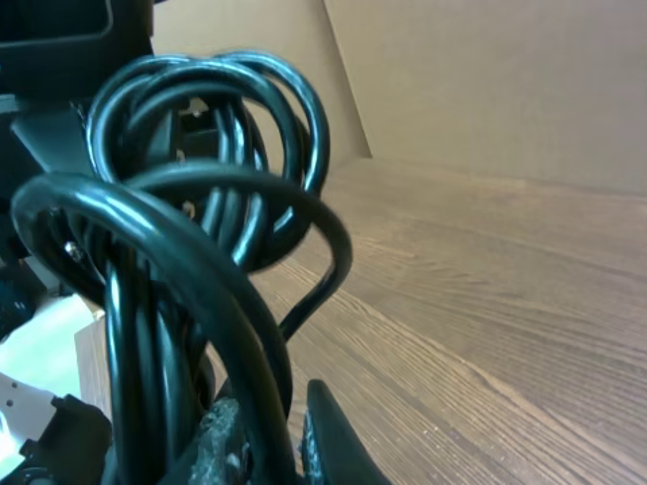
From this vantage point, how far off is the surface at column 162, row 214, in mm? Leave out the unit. 71
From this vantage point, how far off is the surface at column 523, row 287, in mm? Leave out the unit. 562
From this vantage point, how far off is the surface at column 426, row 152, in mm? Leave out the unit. 947
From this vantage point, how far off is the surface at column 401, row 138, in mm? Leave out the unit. 995
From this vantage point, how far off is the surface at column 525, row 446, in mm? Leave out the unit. 398
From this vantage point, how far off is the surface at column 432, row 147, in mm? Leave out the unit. 928
